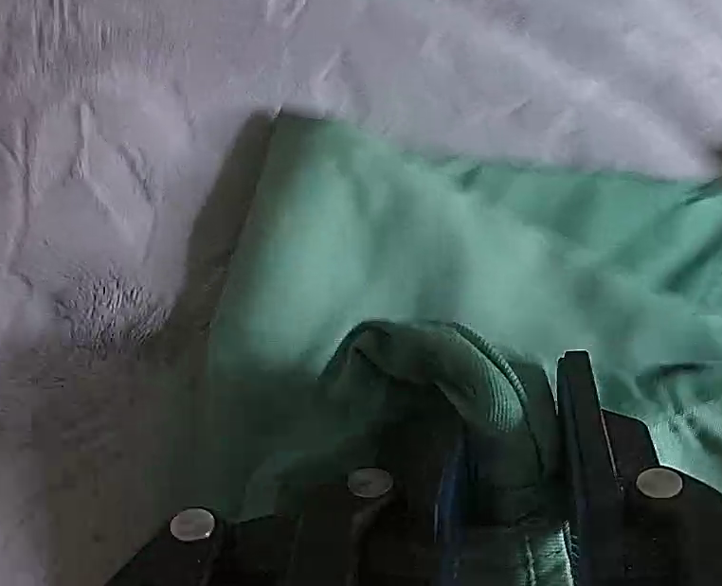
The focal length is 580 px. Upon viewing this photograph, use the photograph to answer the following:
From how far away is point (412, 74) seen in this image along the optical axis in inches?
7.46

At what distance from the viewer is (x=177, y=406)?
156mm

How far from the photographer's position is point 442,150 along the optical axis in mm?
189

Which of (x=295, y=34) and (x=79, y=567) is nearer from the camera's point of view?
(x=79, y=567)

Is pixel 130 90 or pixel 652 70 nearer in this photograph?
pixel 130 90

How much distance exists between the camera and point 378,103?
184 mm

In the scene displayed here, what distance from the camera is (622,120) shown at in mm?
223

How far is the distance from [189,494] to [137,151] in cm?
9.4

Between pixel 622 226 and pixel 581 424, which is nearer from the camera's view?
pixel 581 424

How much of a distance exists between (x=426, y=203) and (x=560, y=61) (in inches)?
4.22

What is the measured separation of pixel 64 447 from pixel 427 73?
166 mm

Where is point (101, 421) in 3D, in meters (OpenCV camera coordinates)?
(-0.073, 0.036, 0.148)

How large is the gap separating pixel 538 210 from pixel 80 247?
14.4 centimetres

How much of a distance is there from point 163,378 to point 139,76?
8.5 cm

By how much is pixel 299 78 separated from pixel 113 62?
0.197 feet

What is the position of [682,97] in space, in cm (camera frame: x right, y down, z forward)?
(16.0, -9.8, 25.0)

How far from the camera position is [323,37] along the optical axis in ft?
0.587

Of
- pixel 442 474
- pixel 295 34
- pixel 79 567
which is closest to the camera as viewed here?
pixel 442 474

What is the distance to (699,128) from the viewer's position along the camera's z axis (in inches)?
9.79

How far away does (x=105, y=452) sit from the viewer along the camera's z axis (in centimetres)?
14.8

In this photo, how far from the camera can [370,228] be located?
0.541 feet

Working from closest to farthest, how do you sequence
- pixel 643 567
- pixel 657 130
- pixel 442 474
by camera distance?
pixel 643 567, pixel 442 474, pixel 657 130

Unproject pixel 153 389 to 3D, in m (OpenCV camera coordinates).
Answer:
(-0.058, 0.027, 0.155)
